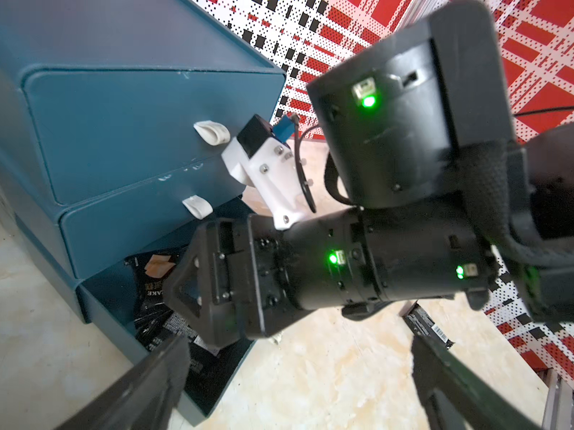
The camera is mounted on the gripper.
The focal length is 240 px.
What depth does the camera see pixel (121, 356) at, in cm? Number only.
23.1
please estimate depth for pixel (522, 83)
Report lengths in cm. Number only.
46.7
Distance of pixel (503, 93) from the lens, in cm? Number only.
7.5
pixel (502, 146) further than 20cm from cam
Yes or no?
no
